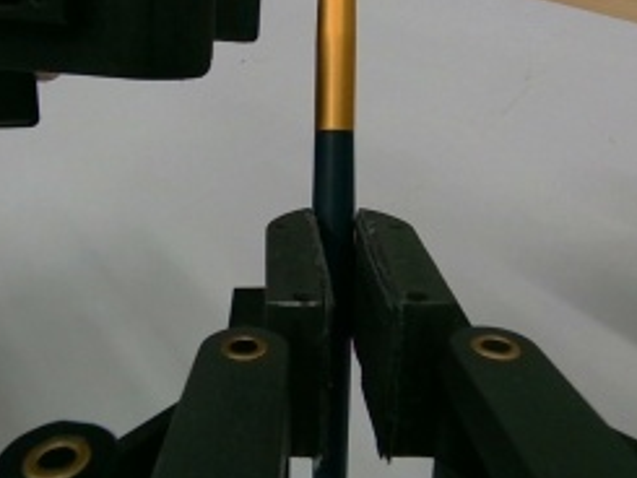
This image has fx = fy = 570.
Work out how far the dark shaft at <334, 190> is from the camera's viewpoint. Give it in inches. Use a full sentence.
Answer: The camera sees the dark shaft at <334, 190> at a depth of 3.4 in.
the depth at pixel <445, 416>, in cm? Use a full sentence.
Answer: Along the camera's viewing axis, pixel <445, 416> is 7.4 cm out.
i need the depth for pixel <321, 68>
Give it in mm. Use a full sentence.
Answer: Pixel <321, 68> sits 86 mm from the camera.
